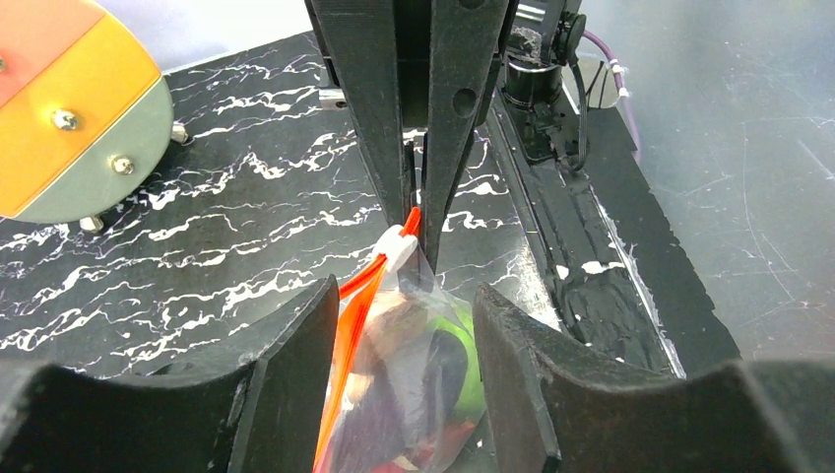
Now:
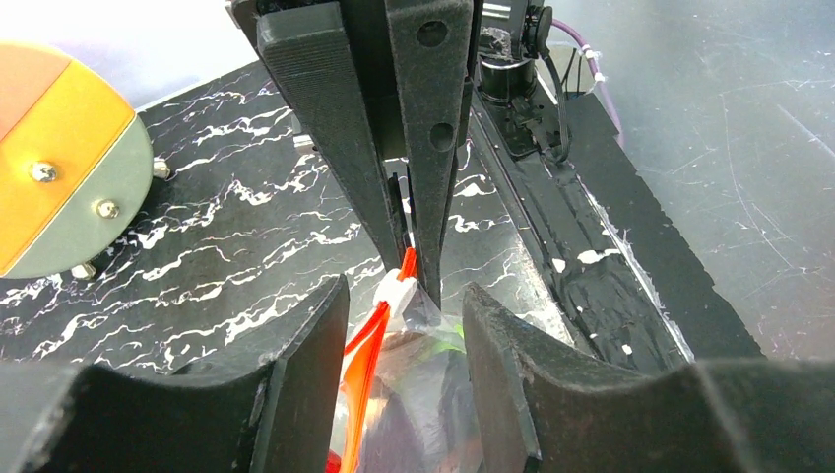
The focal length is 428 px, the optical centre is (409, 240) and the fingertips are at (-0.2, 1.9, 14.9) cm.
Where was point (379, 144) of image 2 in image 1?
[403, 105]
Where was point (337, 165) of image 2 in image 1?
[359, 112]
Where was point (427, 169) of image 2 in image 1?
[445, 133]
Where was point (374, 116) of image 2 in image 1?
[403, 76]
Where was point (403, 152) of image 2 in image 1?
[424, 118]
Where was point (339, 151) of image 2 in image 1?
[364, 99]
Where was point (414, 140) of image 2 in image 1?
[437, 101]
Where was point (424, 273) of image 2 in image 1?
[426, 235]
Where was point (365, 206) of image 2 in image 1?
[380, 159]
